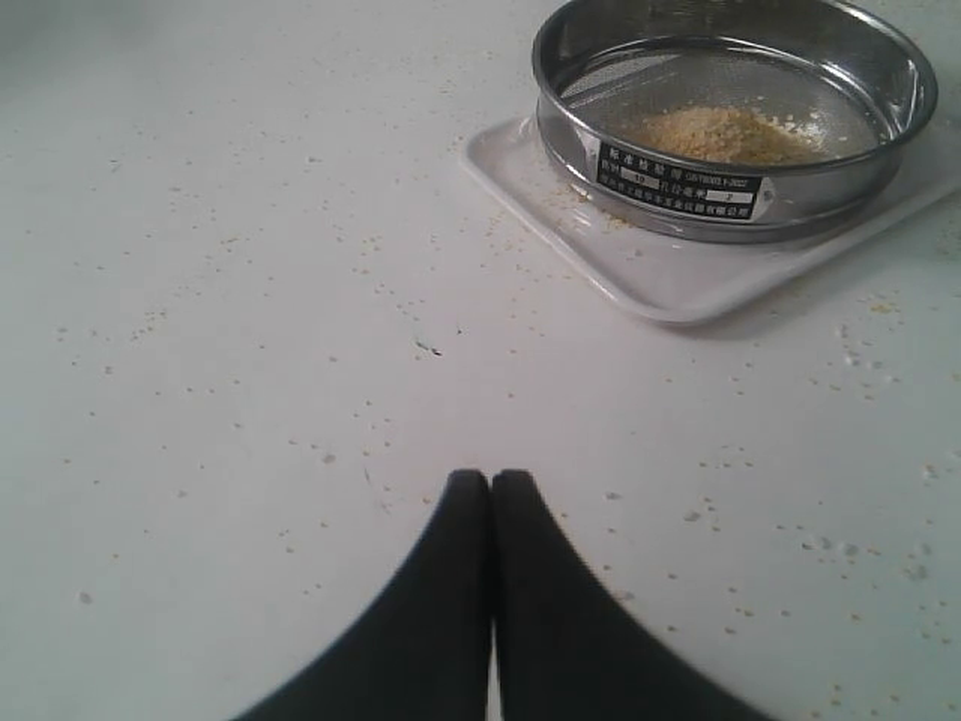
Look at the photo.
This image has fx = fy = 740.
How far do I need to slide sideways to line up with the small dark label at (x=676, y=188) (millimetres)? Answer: right 89 millimetres
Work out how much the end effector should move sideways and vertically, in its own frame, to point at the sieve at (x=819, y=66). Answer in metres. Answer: right 0.200 metres; up 0.061 metres
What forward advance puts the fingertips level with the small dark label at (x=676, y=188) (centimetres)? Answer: 23.8 centimetres
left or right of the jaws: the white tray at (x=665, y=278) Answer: right
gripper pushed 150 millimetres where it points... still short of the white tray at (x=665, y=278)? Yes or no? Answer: yes
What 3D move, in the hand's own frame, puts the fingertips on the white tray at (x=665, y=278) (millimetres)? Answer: right 86 millimetres; down 28 millimetres; forward 230 millimetres
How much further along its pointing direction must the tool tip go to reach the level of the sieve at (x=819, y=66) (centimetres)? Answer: 36.6 centimetres
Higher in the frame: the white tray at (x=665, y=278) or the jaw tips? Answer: the white tray at (x=665, y=278)
